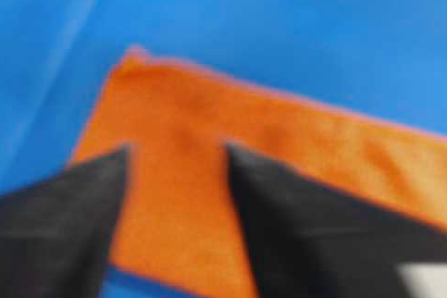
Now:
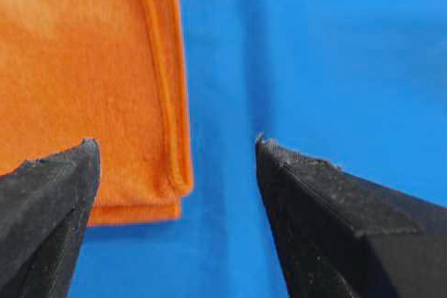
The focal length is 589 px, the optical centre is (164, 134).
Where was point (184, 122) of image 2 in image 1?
hidden
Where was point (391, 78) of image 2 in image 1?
out of view
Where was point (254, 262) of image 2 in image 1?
out of view
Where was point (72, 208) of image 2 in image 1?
on the gripper
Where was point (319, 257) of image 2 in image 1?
on the gripper
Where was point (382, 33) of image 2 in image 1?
out of view
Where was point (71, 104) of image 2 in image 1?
hidden
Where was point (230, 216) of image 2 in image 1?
out of view
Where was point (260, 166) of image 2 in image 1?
on the gripper
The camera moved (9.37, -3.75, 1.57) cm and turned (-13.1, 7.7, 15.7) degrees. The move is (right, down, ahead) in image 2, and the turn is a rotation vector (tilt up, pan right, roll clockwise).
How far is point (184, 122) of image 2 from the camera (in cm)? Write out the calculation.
Match in image 1: hidden, so can't triangulate
Depth by eye ≈ 30.9 cm
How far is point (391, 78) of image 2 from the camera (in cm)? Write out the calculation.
Match in image 1: out of view, so can't triangulate
Depth by eye ≈ 34.4 cm
